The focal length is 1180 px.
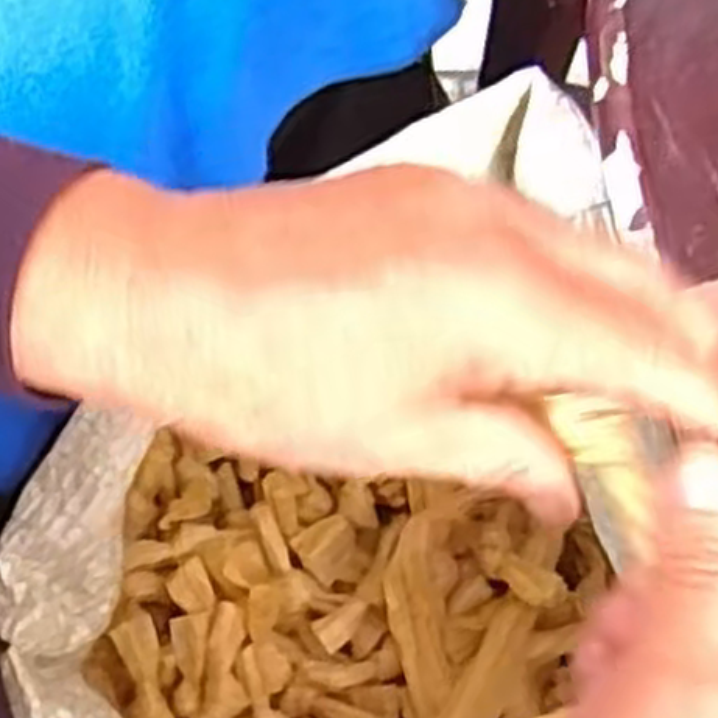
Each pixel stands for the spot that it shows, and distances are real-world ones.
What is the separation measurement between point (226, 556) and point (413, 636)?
0.092m

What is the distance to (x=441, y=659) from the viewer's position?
1.691 feet

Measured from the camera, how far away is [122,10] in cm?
41.8

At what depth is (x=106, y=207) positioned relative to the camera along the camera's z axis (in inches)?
10.21

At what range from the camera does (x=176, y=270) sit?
9.68 inches

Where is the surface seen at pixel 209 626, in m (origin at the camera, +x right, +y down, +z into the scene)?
(-0.066, 0.119, 0.519)

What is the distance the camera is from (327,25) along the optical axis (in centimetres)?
46.1

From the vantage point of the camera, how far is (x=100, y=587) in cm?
45.2

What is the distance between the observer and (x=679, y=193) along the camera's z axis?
1.373 feet

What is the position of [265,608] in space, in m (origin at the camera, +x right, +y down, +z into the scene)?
(-0.042, 0.111, 0.521)

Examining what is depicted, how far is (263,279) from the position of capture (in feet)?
0.798

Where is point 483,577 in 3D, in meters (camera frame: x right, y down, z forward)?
(0.058, 0.102, 0.546)

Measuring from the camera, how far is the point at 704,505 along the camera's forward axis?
26.9 centimetres
